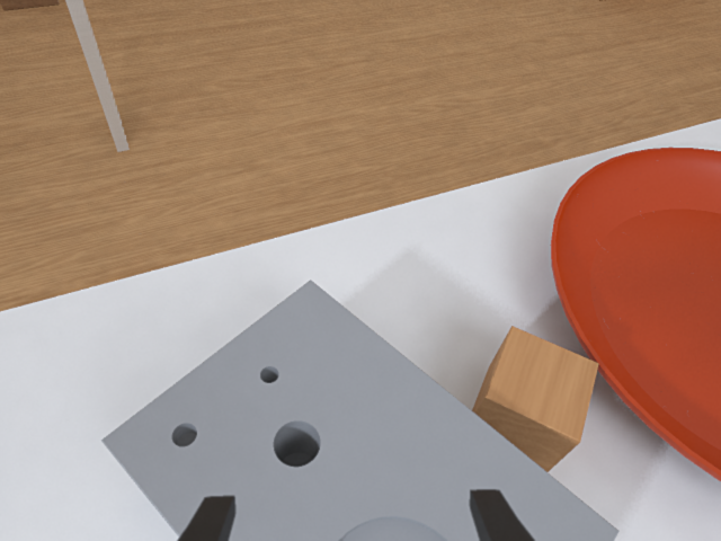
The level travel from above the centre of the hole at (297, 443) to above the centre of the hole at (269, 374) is 0.03 metres.
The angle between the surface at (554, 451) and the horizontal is 90 deg.
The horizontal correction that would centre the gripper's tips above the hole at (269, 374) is 0.08 metres.
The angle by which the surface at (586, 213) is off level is 36 deg.
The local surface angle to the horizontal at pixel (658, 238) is 0 deg.
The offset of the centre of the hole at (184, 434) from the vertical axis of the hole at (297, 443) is 0.04 metres.
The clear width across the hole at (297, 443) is 0.02 metres.
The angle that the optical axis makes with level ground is 51 deg.
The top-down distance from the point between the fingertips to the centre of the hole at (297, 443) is 0.05 metres.
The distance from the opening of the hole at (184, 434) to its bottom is 0.01 metres.
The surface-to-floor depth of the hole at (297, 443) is 0.03 metres.
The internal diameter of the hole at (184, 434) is 0.01 metres.
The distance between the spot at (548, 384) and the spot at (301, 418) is 0.11 metres.
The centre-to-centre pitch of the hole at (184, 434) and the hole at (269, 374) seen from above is 0.04 metres.
